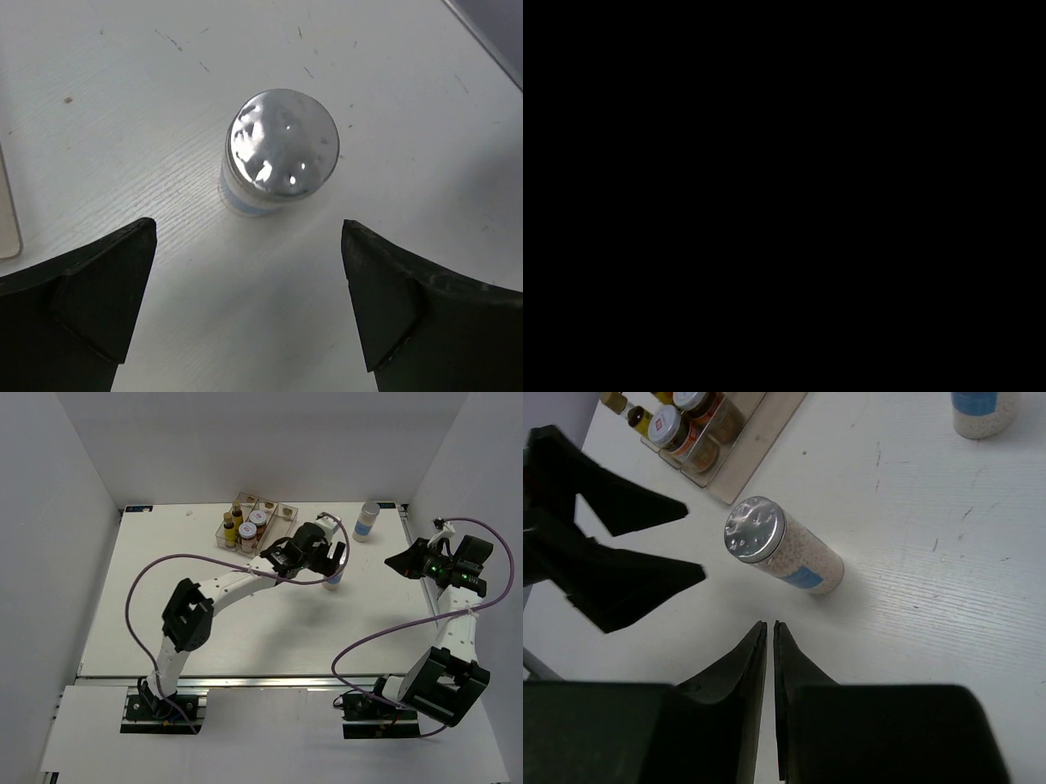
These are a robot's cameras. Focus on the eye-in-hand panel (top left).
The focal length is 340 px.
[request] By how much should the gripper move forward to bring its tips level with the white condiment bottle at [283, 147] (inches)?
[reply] 1.6in
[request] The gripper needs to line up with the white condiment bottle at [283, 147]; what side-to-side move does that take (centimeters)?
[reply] Right by 1.7cm
